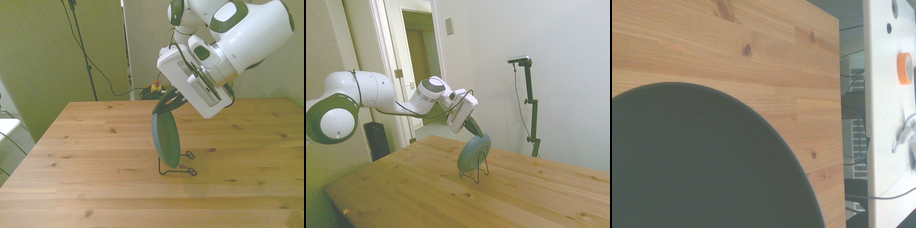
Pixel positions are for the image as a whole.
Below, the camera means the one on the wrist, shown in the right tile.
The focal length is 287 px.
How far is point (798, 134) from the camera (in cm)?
50.7
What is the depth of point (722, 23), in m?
0.375
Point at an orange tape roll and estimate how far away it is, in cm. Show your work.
Pixel: (905, 68)
Edge pixels: (903, 52), (907, 84)
Size in pixels = √((907 − 903)² + (84 − 52)²) = 32 px
Actual size ≈ 10.7 cm
Depth = focal length × actual size ÷ size in pixels = 287 × 10.7 ÷ 32 = 96.0 cm
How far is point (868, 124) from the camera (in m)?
0.760
